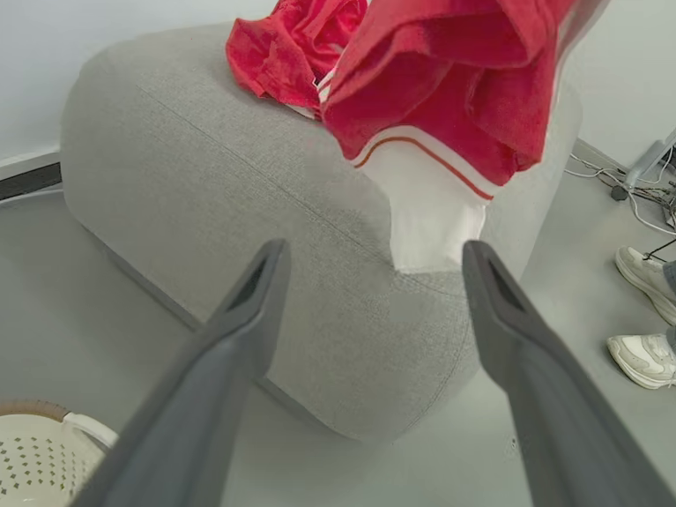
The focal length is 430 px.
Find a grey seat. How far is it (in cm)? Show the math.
Pixel: (206, 175)
Opposite edges: (94, 57), (423, 415)
Apparent size = √((423 - 94)² + (415 - 57)²) = 486 px
Physical size ≈ 47.9 cm
Depth = focal length × physical size / apparent size = 430 × 47.9 / 486 = 42.4 cm
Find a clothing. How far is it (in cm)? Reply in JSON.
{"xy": [285, 47], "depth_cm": 39.6}
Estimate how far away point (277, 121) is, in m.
0.41
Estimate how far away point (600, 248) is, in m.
1.20
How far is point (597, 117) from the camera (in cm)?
154.2
